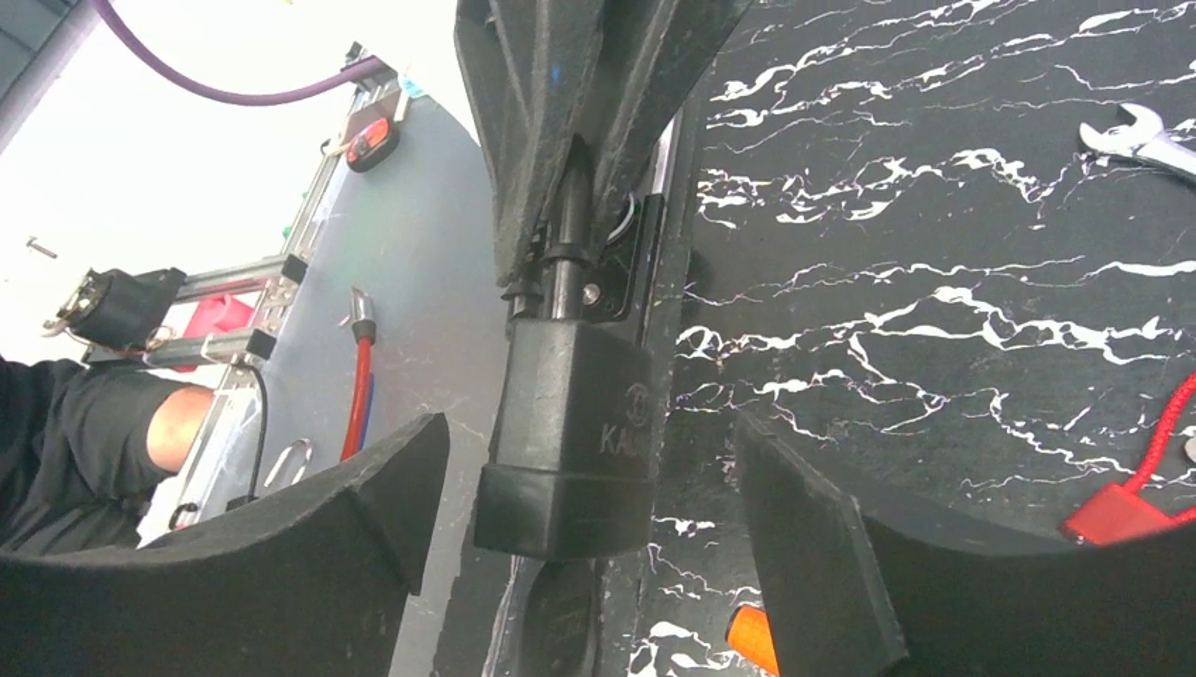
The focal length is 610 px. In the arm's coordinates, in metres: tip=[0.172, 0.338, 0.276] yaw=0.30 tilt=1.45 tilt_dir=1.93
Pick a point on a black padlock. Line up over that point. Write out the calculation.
Black padlock: at (562, 508)
Spot straight below the gripper: (591, 422)
Offset right in the image ≈ 0.006 m (as if seen from straight overhead; perspective puts the point's pixel left of the landing spot)
Offset up in the image ≈ -0.028 m
Image right, in the arm's axes = (cos(yaw), sin(yaw)) = (cos(0.30), sin(0.30)) = (0.955, 0.296)
Image up, in the arm's axes = (-sin(yaw), cos(yaw)) = (-0.296, 0.955)
Move = offset right × image right + offset up × image up = 0.006 × (0.955, 0.296) + (-0.028) × (-0.296, 0.955) = (0.014, -0.025) m
Target = tip + move = (0.172, 0.338) + (0.014, -0.025) = (0.186, 0.313) m
Distance to move = √(0.014² + (-0.025)²) = 0.029 m
Lined up before the move (within 0.02 m)? 0.029 ≥ 0.02, so no
